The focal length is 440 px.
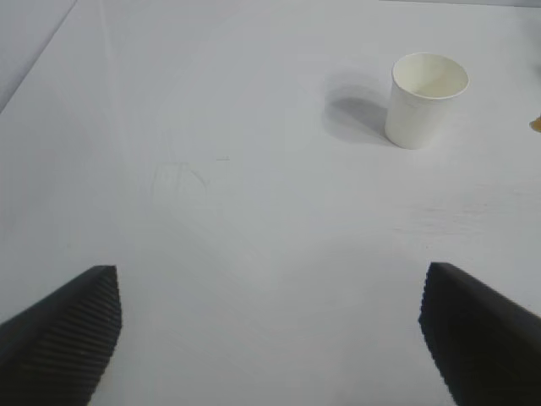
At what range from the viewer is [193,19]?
650mm

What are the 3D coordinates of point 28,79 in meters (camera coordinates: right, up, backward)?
(-0.316, 0.144, -0.563)

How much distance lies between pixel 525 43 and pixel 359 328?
0.494 meters

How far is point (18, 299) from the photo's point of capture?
1.254 ft

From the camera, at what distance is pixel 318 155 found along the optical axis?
1.597 feet

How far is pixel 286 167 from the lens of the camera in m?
0.476

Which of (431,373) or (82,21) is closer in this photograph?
(431,373)

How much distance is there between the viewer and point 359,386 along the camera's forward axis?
34.0cm

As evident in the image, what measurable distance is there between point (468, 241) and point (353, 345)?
0.510 ft

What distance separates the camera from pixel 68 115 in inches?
20.55

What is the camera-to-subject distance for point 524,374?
80 mm

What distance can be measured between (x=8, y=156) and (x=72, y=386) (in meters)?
0.464

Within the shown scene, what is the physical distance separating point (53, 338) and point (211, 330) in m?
0.291

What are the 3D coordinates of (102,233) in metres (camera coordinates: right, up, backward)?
(-0.167, -0.040, -0.423)

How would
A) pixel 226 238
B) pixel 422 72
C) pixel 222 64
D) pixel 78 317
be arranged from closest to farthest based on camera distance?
1. pixel 78 317
2. pixel 226 238
3. pixel 422 72
4. pixel 222 64

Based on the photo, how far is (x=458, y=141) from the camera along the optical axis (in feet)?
1.637

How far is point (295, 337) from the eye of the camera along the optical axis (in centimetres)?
36.4

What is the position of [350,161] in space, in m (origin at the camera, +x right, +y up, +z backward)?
(0.082, 0.032, -0.481)

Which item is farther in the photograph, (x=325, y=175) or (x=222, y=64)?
(x=222, y=64)

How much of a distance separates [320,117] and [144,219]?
236mm

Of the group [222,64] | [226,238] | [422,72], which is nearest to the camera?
[226,238]

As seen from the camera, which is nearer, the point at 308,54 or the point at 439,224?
the point at 439,224

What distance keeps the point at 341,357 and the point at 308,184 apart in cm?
17.8
